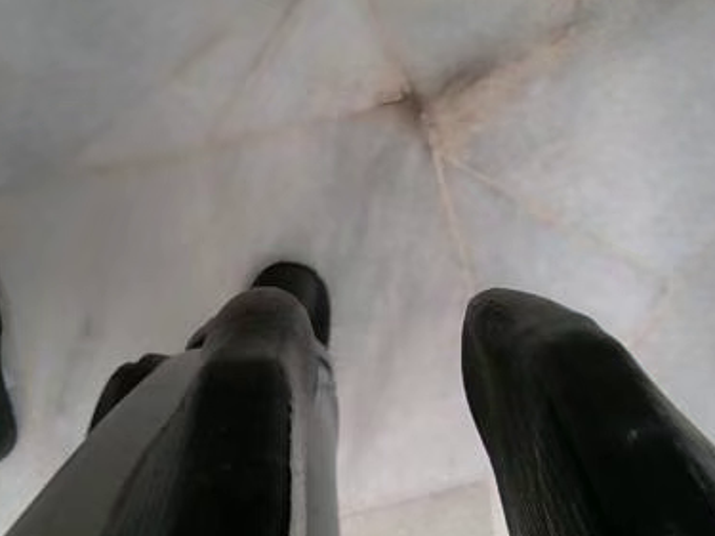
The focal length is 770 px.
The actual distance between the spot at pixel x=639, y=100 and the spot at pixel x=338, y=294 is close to 29.6 centimetres.
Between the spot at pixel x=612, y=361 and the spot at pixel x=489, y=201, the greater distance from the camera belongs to the spot at pixel x=489, y=201.
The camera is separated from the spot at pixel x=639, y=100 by 64.6 centimetres.
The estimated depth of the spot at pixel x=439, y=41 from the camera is 62.9 centimetres.
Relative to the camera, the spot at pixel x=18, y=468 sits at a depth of 63.5 centimetres.
